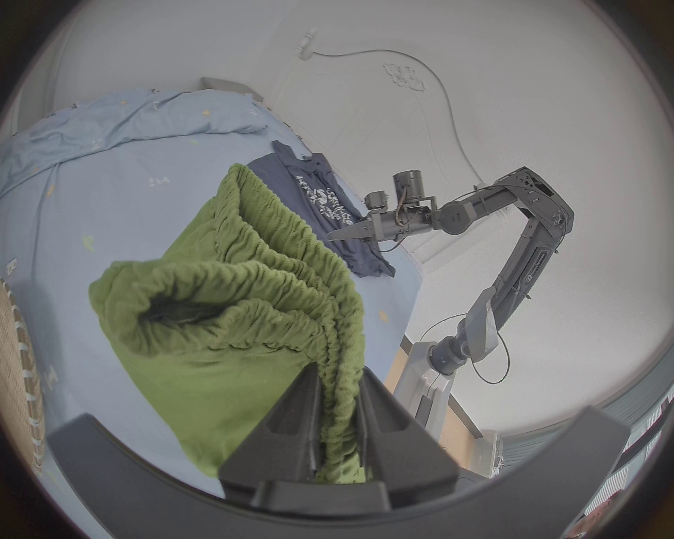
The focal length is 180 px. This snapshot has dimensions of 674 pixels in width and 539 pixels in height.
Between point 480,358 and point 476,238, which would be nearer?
point 480,358

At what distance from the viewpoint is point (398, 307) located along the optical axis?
0.545 meters

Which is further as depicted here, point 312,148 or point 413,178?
point 312,148

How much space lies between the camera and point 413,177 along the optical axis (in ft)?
0.956

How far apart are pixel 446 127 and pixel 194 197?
0.871m

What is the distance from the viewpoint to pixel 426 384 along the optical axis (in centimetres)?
36.2

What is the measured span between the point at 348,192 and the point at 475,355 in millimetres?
751

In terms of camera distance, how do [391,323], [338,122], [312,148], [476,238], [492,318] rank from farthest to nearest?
[312,148] > [338,122] > [476,238] > [391,323] > [492,318]

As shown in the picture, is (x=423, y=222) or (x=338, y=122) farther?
(x=338, y=122)

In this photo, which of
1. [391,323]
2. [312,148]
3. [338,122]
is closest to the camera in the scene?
[391,323]

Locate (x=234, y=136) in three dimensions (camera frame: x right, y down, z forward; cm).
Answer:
(-37.9, -49.2, 51.8)

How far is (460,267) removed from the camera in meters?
0.706

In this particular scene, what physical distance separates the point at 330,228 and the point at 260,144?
45.9cm

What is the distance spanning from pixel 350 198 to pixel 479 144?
22.83 inches

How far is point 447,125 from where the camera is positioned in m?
0.526

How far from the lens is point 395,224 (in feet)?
0.980

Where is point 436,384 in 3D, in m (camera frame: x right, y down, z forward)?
(0.239, 0.276, 0.360)

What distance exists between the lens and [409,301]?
1.953 ft

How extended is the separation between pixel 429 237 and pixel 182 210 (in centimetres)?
85.7

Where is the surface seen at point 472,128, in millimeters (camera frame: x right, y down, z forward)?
(519, -542, 481)

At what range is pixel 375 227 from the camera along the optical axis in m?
0.279

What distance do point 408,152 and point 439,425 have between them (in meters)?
0.915

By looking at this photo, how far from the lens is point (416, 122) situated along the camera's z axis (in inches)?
22.83
